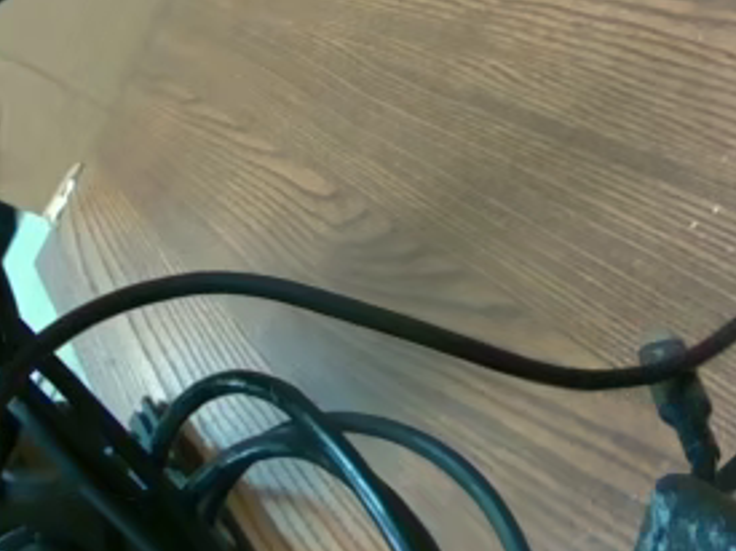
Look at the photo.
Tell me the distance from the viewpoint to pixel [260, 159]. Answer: 66.5 centimeters.
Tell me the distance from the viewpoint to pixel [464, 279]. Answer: 47.4 centimeters.
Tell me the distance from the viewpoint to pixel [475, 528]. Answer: 41.8 centimeters.
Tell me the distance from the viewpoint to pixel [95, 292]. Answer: 80.6 centimeters.
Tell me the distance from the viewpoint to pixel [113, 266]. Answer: 79.4 centimeters.
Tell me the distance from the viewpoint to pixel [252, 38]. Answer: 74.5 centimeters.
